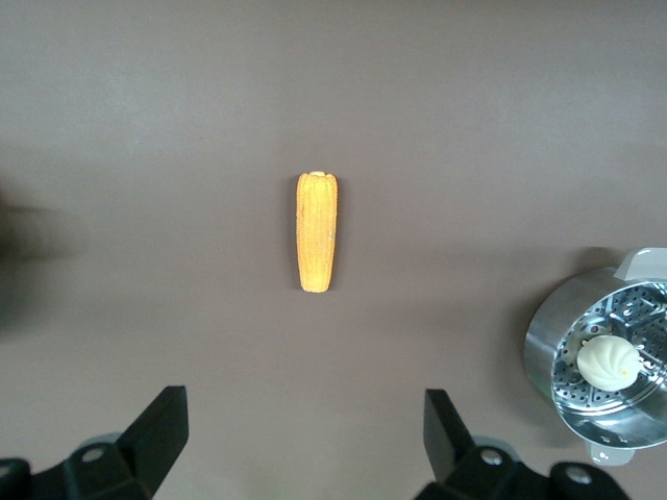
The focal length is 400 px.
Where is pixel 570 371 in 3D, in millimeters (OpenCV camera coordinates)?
(352, 180, 601)

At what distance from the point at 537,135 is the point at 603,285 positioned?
212mm

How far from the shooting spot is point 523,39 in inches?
19.83

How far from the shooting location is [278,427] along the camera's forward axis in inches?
24.02

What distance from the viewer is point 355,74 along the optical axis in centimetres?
50.6

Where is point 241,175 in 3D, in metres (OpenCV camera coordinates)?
(-0.124, -0.100, 0.529)

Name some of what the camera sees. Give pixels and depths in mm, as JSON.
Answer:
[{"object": "white bun", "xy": [610, 361], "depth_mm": 552}]

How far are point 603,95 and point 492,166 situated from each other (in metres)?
0.168

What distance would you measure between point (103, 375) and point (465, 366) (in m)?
0.531

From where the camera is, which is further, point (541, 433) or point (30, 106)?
point (541, 433)

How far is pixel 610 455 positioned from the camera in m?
0.559

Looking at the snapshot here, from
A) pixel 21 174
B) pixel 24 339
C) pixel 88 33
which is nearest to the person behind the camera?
pixel 88 33

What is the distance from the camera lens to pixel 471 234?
55.6 cm

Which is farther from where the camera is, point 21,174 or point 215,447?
point 215,447

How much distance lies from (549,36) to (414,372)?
0.485 m

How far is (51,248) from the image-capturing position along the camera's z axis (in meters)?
0.541

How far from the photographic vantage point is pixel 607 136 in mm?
533

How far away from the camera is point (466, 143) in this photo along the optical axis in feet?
1.735
